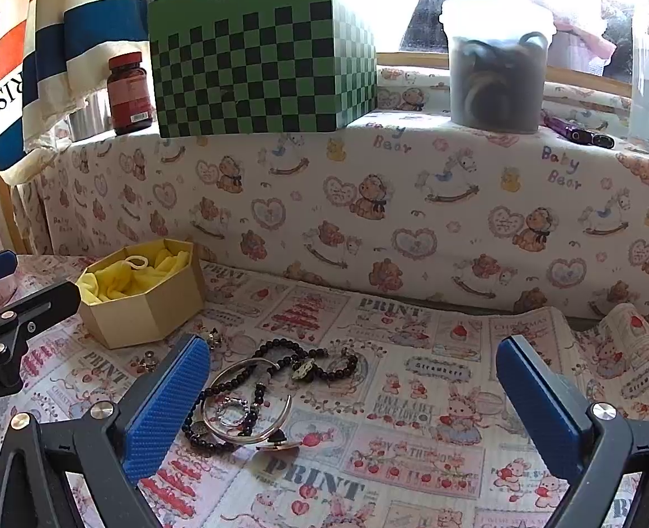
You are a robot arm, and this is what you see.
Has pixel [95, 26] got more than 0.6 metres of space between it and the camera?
no
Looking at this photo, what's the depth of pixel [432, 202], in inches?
around 9.8 inches
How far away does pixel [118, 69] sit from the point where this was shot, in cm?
around 32.4 centimetres
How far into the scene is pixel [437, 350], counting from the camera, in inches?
around 9.1 inches
